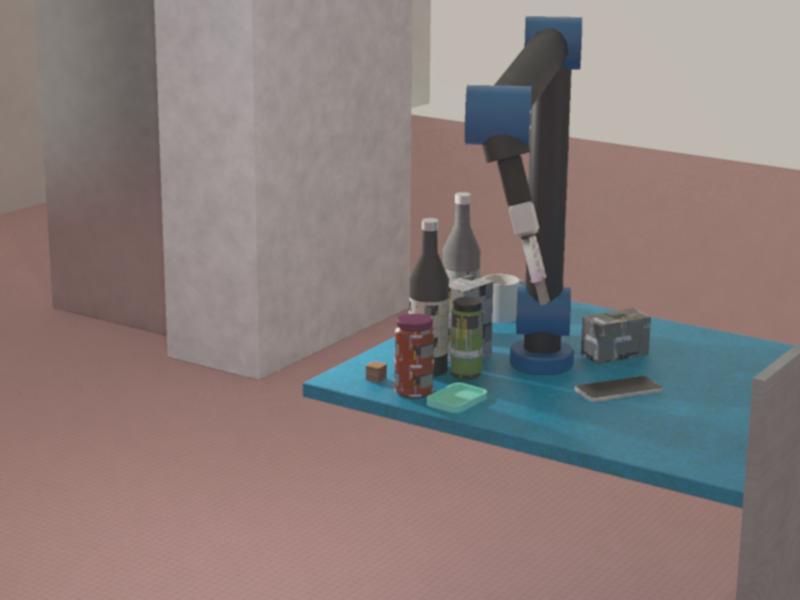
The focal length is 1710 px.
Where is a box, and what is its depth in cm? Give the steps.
Location: (615, 335)
Edges: (581, 342), (649, 330)
Apparent span = √((649 - 581)² + (342 - 330)²) = 69 px
Physical span ≈ 13.7 cm
Depth = focal length × physical span / apparent span = 1710 × 13.7 / 69 = 339.5 cm
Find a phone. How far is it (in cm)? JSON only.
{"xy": [618, 388], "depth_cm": 320.2}
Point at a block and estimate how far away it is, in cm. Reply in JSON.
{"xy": [376, 372], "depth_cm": 323.7}
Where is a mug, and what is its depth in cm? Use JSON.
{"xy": [504, 297], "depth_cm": 356.5}
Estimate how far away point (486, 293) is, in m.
3.331
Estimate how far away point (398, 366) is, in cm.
315.8
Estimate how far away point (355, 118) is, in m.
5.230
